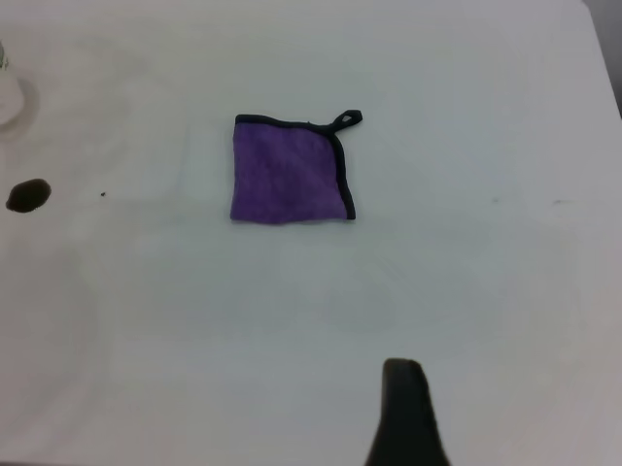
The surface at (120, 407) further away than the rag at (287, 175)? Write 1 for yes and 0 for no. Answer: 0
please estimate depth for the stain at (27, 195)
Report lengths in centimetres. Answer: 56.2
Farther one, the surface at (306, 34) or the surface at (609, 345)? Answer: surface at (306, 34)
